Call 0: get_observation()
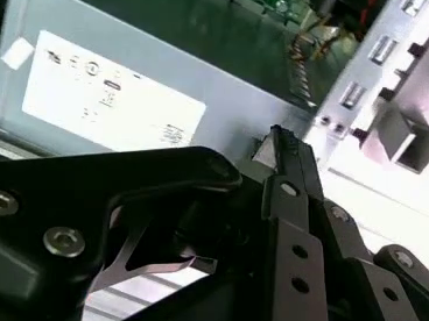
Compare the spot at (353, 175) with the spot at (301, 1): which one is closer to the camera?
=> The spot at (301, 1)
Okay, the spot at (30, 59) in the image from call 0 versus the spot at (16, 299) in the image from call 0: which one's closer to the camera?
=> The spot at (16, 299) in the image from call 0
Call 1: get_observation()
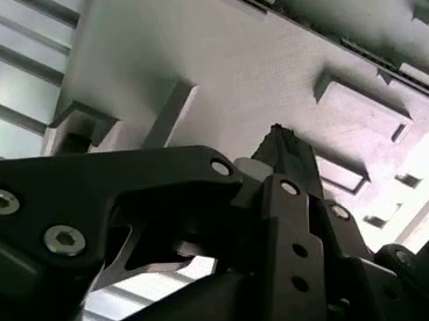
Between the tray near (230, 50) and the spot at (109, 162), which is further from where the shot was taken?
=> The tray near (230, 50)
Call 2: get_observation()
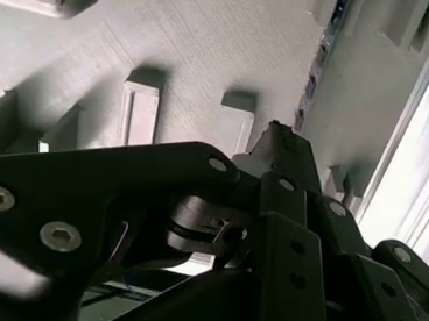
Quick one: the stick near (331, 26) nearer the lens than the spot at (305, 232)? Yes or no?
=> No
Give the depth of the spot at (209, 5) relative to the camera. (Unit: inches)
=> 8.4 inches
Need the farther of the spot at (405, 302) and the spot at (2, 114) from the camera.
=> The spot at (2, 114)
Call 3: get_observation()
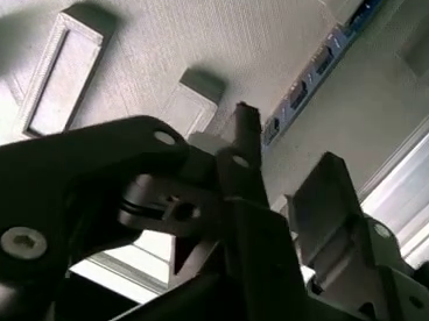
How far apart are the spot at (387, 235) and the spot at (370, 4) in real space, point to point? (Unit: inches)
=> 2.8 inches
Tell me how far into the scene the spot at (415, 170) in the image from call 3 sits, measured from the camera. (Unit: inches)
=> 7.7 inches
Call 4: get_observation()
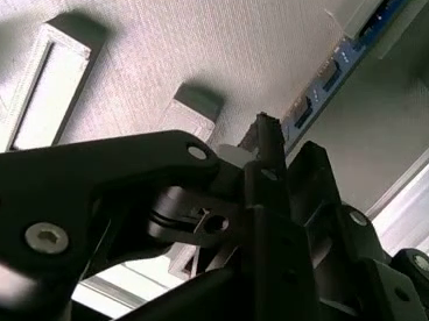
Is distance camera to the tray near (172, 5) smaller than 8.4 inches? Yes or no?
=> Yes
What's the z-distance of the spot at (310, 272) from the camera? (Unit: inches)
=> 3.5 inches
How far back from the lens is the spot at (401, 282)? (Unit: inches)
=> 3.8 inches
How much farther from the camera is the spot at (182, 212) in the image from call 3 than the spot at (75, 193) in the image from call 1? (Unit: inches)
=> 0.9 inches
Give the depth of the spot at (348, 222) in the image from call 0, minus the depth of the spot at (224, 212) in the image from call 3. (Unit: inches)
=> 1.0 inches
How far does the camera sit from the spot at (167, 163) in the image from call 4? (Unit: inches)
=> 4.2 inches
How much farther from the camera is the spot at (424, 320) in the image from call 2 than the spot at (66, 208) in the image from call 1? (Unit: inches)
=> 0.8 inches
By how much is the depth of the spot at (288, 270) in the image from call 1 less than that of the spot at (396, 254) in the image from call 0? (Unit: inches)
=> 1.3 inches
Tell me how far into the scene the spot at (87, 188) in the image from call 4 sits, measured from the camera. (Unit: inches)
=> 3.5 inches
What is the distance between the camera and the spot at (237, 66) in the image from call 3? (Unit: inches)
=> 7.1 inches
